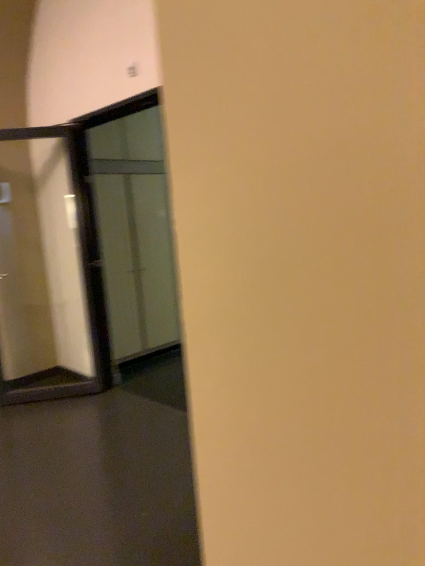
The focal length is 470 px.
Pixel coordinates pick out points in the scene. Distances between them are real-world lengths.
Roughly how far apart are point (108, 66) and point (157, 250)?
6.05ft

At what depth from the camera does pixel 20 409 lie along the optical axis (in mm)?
3727

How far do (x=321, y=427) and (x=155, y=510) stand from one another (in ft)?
5.95

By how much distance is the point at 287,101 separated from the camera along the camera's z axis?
2.46 feet

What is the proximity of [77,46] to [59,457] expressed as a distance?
113 inches

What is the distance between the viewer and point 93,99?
3434mm

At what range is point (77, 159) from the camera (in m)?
4.10

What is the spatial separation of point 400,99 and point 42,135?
3544mm

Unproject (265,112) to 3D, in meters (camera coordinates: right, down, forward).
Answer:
(0.09, -0.27, 0.79)

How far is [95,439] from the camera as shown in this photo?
3125mm

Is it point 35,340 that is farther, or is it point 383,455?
point 35,340

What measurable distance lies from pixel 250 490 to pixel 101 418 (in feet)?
8.89

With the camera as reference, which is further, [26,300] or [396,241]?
[26,300]

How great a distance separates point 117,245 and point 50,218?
2.05 feet

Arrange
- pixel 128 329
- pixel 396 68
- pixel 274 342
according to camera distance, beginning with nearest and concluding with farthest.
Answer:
pixel 396 68 → pixel 274 342 → pixel 128 329

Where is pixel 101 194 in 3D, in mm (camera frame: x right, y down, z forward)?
(-1021, -766, 4418)

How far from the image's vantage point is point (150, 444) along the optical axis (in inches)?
118

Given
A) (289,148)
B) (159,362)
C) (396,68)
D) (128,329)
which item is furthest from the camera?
(159,362)

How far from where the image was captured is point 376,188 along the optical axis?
0.67m

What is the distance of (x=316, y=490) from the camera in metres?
0.83

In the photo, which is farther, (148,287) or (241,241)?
(148,287)

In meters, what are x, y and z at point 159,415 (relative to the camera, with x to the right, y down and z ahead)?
(-0.38, 1.01, 3.43)

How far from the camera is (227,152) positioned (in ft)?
2.81
